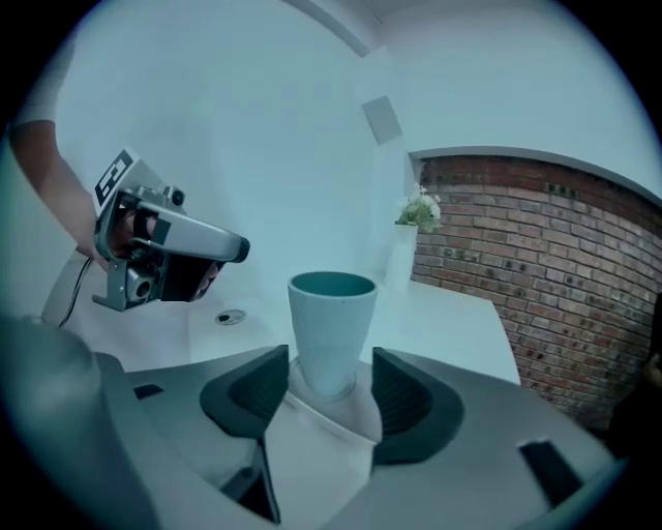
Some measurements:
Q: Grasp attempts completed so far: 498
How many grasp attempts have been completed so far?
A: 498 grasp attempts have been completed so far.
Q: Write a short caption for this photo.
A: Gripper jaws around a tabletop object
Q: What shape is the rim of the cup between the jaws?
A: Round
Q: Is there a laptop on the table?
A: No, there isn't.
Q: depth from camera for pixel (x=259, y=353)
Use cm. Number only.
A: 8
